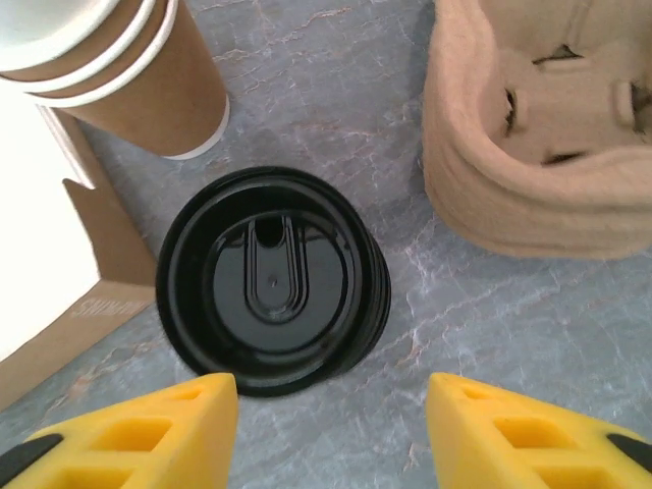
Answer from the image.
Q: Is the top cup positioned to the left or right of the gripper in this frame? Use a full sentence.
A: With the gripper as reference, the top cup sits to the left.
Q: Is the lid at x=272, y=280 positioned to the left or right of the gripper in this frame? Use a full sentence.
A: With the gripper as reference, the lid at x=272, y=280 sits to the left.
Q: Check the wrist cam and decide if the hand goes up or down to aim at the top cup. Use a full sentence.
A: To face the top cup head-on, the arm should shift in its camera frame up.
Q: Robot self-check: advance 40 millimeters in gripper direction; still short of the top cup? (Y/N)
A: Y
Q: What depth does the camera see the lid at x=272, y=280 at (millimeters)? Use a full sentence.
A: The range from the camera to the lid at x=272, y=280 is 173 millimeters.
